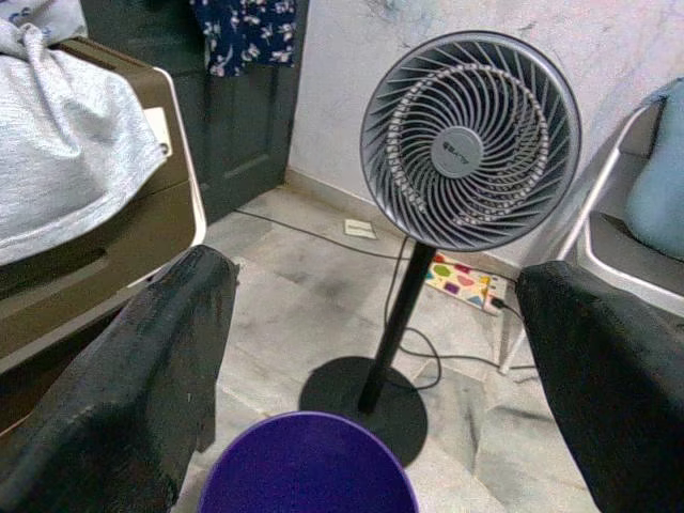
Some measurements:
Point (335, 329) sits 117.1 cm from the camera.
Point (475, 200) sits 54.2 cm from the camera.
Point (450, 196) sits 54.9 cm from the camera.
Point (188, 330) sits 7.2 cm from the camera.
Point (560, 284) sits 8.5 cm from the camera.
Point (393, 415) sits 97.0 cm from the camera.
